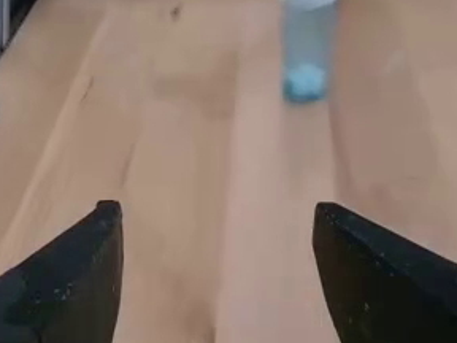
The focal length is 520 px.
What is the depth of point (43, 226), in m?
0.219
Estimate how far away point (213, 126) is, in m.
0.252
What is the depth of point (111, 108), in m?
0.271
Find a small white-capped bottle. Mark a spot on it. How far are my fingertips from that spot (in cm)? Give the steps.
Where the fingertips would meet: at (228, 219), depth ≈ 10.9 cm
Small white-capped bottle: at (310, 32), depth ≈ 23.1 cm
Ahead = object depth - fingertip depth = 23.1 - 10.9 = 12.2 cm
Right of the fingertips ≈ 4.9 cm
Down from the fingertips ≈ -6.3 cm
Total distance = √(ahead² + right² + down²) = √(12.2² + 4.9² + (-6.3)²) = 14.6 cm
